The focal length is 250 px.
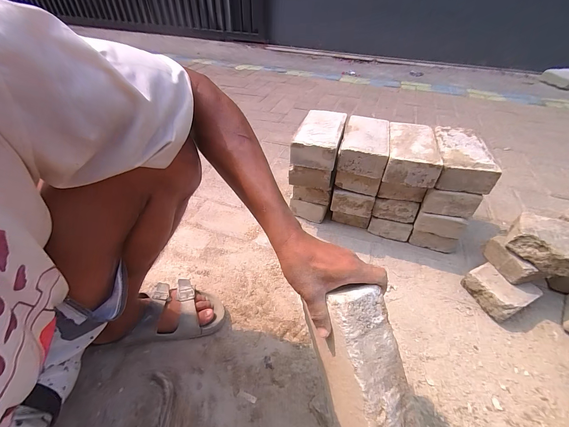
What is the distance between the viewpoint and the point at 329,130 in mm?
594

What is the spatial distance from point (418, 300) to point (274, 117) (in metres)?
1.009

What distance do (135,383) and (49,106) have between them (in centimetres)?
47.9

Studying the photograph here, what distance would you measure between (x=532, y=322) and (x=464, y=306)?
0.129 metres

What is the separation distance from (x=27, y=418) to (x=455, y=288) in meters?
0.760

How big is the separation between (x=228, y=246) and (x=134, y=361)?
31.0 centimetres

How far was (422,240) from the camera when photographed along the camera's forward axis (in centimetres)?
64.8

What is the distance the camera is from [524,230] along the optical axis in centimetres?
48.7

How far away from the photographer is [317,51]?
1944 mm

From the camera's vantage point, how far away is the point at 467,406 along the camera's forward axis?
430 mm

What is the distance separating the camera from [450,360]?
0.485m

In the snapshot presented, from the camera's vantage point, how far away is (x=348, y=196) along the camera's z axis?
2.087 ft

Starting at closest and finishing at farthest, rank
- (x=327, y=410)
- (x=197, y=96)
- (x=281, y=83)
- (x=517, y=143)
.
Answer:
(x=197, y=96) < (x=327, y=410) < (x=517, y=143) < (x=281, y=83)

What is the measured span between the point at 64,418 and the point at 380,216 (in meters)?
0.737

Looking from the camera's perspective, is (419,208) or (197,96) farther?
(419,208)

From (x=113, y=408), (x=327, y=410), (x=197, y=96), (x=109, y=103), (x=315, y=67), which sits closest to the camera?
(x=109, y=103)

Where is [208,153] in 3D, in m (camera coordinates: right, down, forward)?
(-0.098, -0.077, 0.322)

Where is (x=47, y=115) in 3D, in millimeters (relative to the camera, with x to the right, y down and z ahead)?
(-165, -68, 174)

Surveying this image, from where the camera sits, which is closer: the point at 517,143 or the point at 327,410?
the point at 327,410

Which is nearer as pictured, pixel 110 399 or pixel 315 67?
pixel 110 399

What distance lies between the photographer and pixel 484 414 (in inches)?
16.59

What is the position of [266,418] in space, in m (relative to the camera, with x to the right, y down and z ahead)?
(-0.030, 0.339, 0.416)

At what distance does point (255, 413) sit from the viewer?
42.0 centimetres
